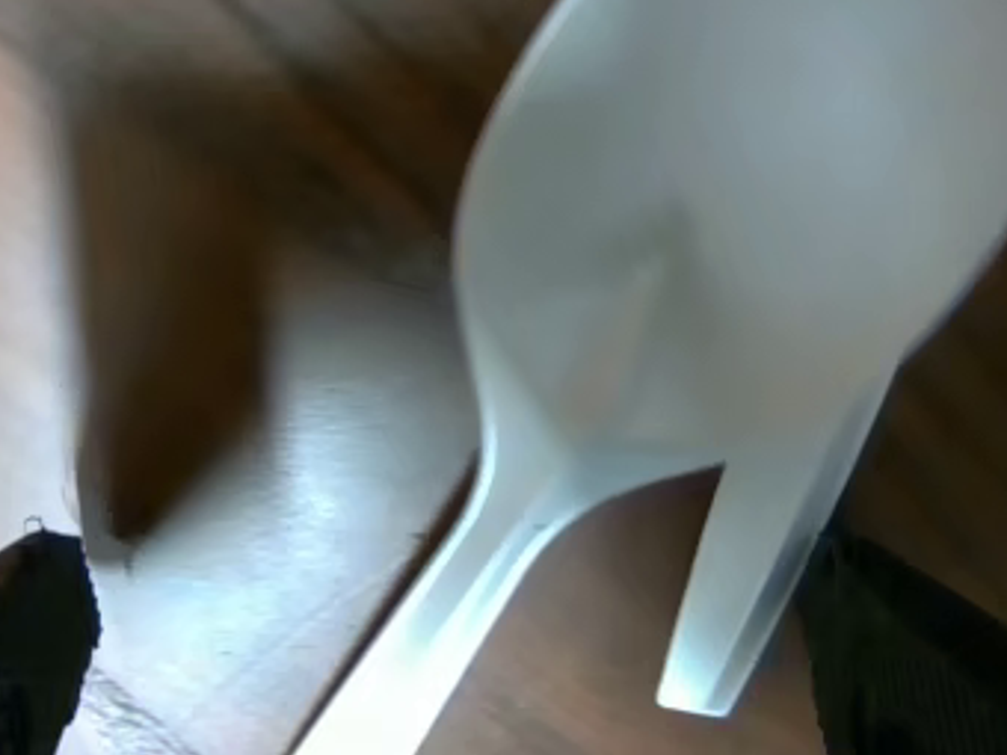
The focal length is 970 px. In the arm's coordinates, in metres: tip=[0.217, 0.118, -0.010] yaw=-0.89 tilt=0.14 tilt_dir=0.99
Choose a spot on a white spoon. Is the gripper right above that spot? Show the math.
White spoon: at (789, 108)
Spot straight below the gripper: (429, 566)
Offset right in the picture ≈ 0.029 m
Offset up in the picture ≈ 0.049 m
Picture right, in the arm's axes = (cos(yaw), sin(yaw)) = (cos(-0.89), sin(-0.89)) = (0.629, -0.777)
Picture up, in the arm's axes = (-sin(yaw), cos(yaw)) = (0.777, 0.629)
Move = offset right · picture right + offset up · picture up = 0.029 · (0.629, -0.777) + 0.049 · (0.777, 0.629) = (0.056, 0.008) m
New position = tip + move = (0.217, 0.118) + (0.056, 0.008) = (0.273, 0.126) m
Length of the move = √(0.056² + 0.008²) = 0.057 m
Lined up (within 0.02 m)? 0.057 ≥ 0.02, so no
